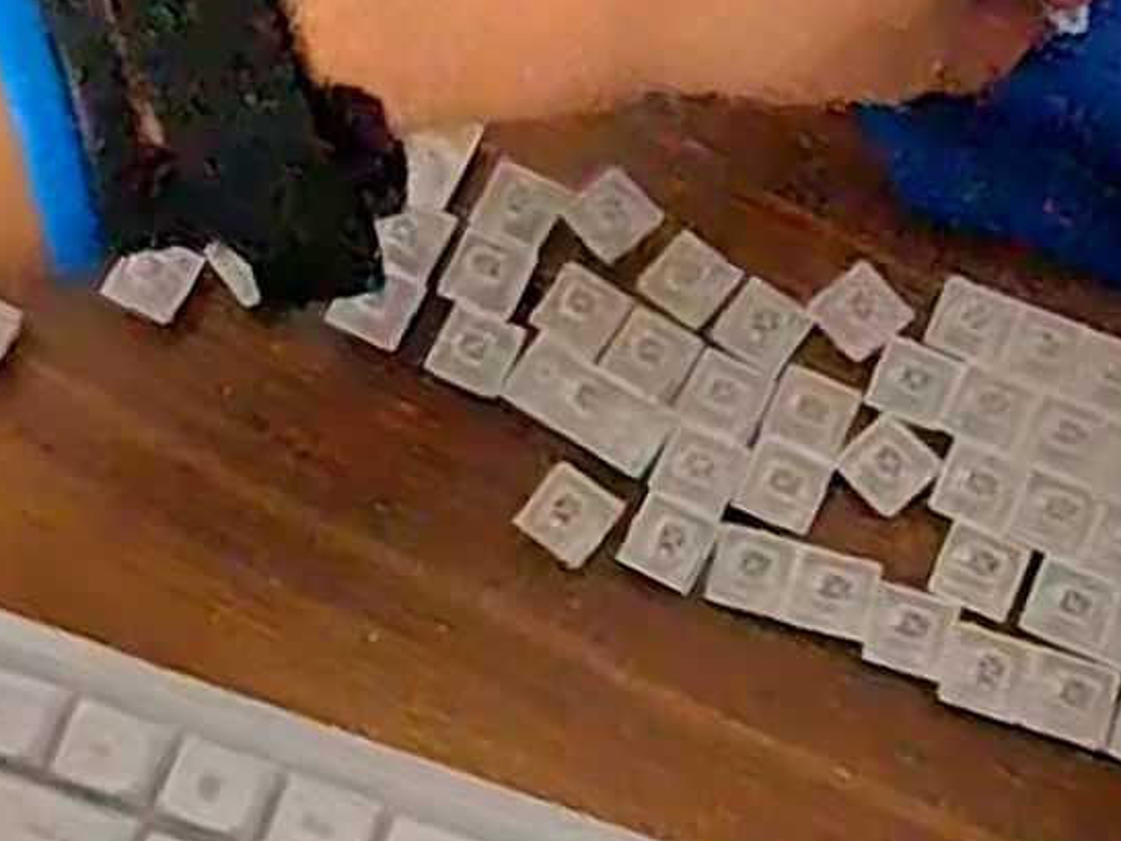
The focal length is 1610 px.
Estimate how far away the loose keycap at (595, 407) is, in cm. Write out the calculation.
Opposite edges: (516, 362), (657, 452)
Real size: about 3.7 cm
Size in pixels = sqrt((657 - 516)^2 + (452 - 362)^2) = 167 px
Distance from the camera = focal length * real size / size in pixels = 1610 * 3.7 / 167 = 35.7 cm
